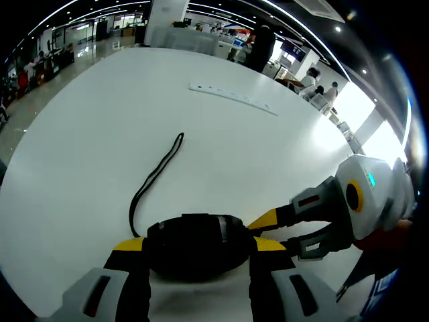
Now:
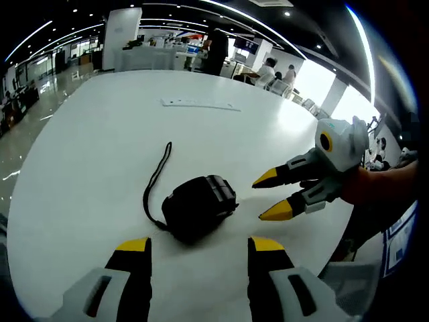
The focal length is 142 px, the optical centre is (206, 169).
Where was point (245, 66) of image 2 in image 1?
[289, 72]
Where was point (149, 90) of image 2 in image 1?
[180, 71]
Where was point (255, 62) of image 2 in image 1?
[300, 70]
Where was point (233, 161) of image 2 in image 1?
[250, 172]
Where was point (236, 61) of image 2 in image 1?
[280, 64]
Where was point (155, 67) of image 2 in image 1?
[195, 50]
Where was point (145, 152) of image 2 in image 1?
[151, 137]
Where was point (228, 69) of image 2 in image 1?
[271, 70]
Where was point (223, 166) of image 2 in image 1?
[236, 176]
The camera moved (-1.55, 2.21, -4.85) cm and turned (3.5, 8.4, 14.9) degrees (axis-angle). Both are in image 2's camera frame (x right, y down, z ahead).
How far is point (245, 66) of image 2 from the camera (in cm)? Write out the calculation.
In image 1: (289, 72)
Lens distortion: too large to triangulate
Estimated depth ≈ 327.0 cm
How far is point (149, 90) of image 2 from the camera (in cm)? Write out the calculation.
In image 1: (180, 71)
Lens distortion: too large to triangulate
Estimated depth ≈ 45.5 cm
